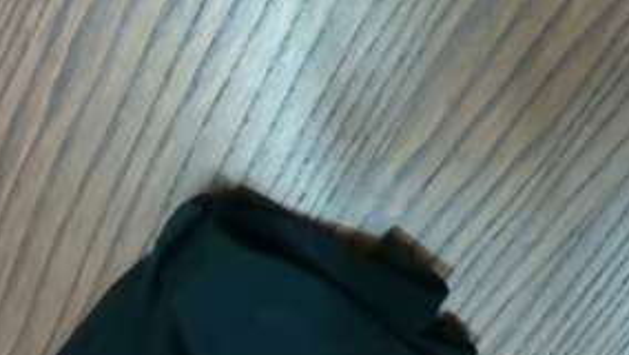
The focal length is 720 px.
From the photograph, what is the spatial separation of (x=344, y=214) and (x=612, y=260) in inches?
3.75

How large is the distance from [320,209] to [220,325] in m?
0.05

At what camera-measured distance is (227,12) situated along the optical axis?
0.25 m

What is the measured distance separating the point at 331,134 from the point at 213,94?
43 mm

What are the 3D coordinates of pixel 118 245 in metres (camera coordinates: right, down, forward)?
(-0.071, 0.025, 0.273)

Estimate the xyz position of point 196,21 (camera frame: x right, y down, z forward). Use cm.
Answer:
(-3.9, -5.3, 24.9)

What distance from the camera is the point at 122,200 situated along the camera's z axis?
0.882 ft

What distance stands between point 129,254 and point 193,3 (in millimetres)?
95

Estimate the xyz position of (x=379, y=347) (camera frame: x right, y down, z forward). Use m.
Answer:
(0.023, 0.059, 0.250)

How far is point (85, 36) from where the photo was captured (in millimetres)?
257

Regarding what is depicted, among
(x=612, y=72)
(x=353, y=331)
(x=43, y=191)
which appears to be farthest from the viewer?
(x=43, y=191)

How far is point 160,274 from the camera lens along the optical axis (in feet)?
0.84

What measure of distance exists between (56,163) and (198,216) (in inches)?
2.43

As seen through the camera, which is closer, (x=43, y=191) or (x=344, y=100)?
(x=344, y=100)

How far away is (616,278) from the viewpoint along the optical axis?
243mm

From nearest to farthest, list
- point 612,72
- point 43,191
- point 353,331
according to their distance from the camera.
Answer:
1. point 612,72
2. point 353,331
3. point 43,191

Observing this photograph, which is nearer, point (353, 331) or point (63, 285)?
point (353, 331)

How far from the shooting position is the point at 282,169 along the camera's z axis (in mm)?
255

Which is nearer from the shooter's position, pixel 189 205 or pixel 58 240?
pixel 189 205

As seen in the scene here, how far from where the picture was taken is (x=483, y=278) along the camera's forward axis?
0.825 ft

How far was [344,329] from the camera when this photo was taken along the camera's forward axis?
25.1cm

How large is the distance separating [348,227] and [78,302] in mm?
109

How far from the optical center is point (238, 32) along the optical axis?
0.25m
